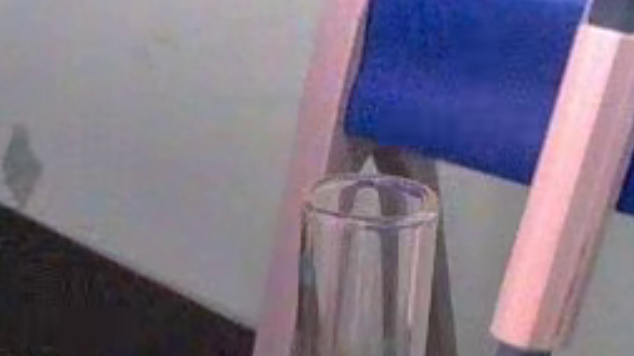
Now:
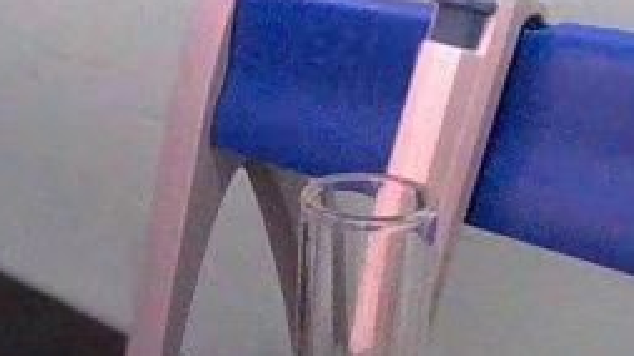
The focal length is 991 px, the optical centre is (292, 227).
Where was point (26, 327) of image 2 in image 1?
[141, 311]
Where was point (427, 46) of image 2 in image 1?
[583, 30]
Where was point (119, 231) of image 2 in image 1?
[232, 219]
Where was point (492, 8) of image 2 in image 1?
out of view
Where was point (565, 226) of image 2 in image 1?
out of view
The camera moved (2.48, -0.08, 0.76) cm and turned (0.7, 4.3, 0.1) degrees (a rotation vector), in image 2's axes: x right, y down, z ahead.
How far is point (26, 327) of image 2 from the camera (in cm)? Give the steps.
Match in image 1: (141, 311)
Lens distortion: small
With the camera's turn undone = (141, 311) rotated by (-0.7, -4.3, -0.1) degrees = (64, 325)
Parallax in x = 64 - 26 = 38 px
Pixels from centre = 64 - 292 = -228 px
Depth = (focal length * move right - pixels from centre * move ahead) / parallax = (991 * 2.48 - (-228) * 0.76) / 38 = (2457.68 - (-173.28)) / 38 = 2630.96 / 38 = 69.2 cm
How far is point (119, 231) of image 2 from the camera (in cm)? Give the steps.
Match in image 1: (232, 219)
Lens distortion: small
With the camera's turn undone = (232, 219) rotated by (-0.7, -4.3, -0.1) degrees = (157, 231)
Parallax in x = 157 - 119 = 38 px
Pixels from centre = 157 - 292 = -135 px
Depth = (focal length * move right - pixels from centre * move ahead) / parallax = (991 * 2.48 - (-135) * 0.76) / 38 = (2457.68 - (-102.6)) / 38 = 2560.28 / 38 = 67.4 cm
